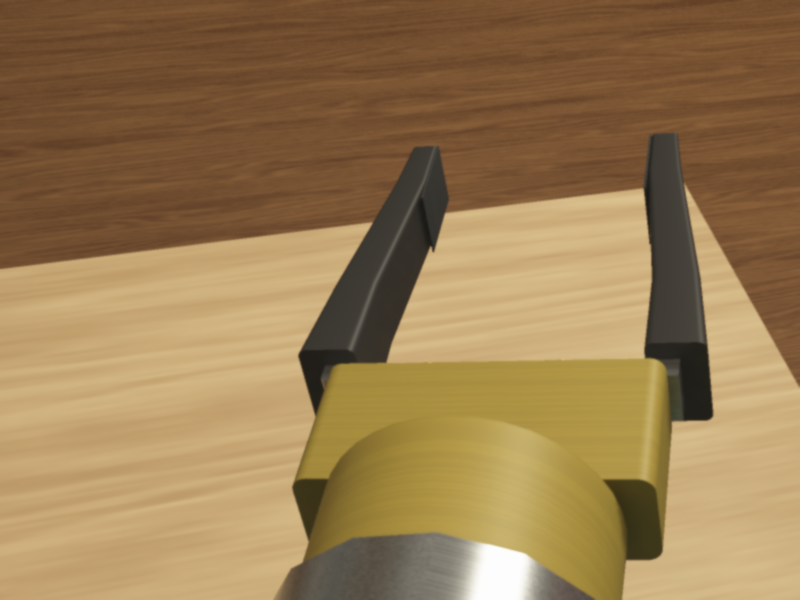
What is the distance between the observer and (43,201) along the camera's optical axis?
2.008 metres

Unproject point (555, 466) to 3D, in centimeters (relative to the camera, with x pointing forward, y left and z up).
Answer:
(33.5, -3.3, -3.6)

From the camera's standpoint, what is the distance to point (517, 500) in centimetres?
32.3

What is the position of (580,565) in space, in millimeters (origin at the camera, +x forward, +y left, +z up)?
(322, -37, -55)

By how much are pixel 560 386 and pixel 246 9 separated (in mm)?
2008

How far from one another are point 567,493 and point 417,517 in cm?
3.5

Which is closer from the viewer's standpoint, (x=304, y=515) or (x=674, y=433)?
(x=304, y=515)

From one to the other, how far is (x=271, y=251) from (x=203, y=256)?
0.035 m

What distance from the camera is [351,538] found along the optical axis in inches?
12.34

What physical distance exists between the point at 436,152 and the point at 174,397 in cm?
29.1

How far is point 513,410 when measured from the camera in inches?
14.66

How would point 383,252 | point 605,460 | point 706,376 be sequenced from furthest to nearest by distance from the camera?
1. point 383,252
2. point 706,376
3. point 605,460

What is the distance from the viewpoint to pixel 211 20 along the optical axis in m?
2.286

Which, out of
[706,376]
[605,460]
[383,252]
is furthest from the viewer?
[383,252]

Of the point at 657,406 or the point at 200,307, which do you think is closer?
the point at 657,406

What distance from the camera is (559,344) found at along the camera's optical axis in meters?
0.784

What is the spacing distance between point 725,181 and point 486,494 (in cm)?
196.6

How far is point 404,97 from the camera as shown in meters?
2.240

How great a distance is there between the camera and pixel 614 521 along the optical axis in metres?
0.343

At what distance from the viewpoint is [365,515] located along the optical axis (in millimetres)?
325

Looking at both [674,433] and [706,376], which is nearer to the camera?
[706,376]

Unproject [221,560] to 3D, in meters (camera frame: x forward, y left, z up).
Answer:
(0.675, 0.077, -0.113)

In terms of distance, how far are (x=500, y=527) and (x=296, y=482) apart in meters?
0.069
